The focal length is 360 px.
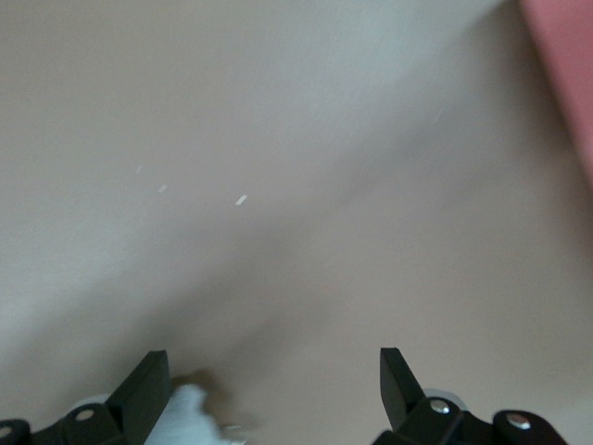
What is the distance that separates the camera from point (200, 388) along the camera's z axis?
33.6cm

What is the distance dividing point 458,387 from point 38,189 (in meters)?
0.42

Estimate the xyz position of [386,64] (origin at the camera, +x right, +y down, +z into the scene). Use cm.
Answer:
(7.3, -13.2, 29.5)

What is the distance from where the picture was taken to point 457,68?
0.979ft

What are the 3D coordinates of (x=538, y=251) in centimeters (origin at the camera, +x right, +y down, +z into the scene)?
(22.5, 2.6, 33.4)

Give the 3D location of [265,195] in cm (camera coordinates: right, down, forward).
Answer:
(-2.9, -2.5, 30.8)

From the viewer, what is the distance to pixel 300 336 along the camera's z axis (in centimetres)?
33.4

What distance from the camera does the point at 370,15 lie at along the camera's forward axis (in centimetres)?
28.7

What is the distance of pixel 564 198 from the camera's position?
32.5cm

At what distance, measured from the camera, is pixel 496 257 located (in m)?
0.33

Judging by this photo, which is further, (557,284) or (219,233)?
(557,284)

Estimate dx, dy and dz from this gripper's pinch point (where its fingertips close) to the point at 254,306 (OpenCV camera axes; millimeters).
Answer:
(-29, 15, 162)

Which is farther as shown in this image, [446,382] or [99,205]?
[446,382]

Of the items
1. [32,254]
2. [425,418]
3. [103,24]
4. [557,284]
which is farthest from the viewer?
[557,284]

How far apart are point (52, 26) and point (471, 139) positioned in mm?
351

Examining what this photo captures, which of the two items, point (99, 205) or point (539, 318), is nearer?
point (99, 205)

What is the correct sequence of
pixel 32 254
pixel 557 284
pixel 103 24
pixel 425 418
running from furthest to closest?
1. pixel 557 284
2. pixel 32 254
3. pixel 103 24
4. pixel 425 418

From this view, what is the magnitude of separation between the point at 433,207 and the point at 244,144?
175 mm

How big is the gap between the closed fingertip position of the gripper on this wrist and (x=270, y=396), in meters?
0.21

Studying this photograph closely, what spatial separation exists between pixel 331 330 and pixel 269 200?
13.4cm

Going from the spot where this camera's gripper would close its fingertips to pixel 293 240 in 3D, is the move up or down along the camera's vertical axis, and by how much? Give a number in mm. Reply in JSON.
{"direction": "up", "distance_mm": 45}

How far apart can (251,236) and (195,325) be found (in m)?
0.10

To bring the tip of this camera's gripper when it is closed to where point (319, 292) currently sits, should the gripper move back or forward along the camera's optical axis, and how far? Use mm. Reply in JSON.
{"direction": "forward", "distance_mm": 164}

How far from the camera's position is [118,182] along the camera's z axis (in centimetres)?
29.8

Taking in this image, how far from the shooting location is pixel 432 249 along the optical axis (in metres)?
0.33

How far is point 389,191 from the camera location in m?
0.32

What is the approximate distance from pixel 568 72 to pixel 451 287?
20.1cm
